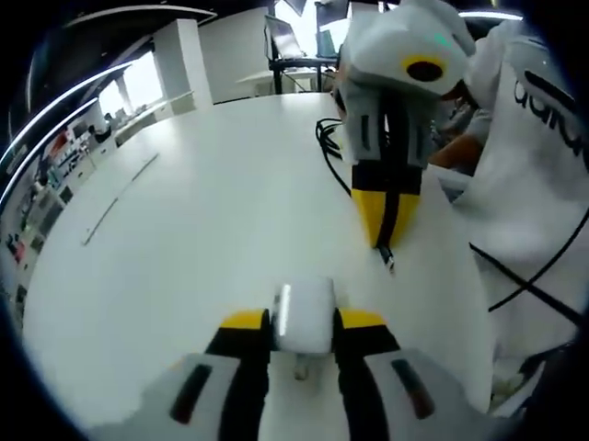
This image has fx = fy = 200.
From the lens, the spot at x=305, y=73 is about 57.5 inches away.
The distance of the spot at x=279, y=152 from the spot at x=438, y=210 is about 9.4 inches.
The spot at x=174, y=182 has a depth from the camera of 10.4 inches.
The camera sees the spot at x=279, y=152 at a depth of 11.3 inches.
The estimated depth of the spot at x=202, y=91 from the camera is 124.9 inches.
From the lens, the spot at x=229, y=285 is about 5.7 inches away.
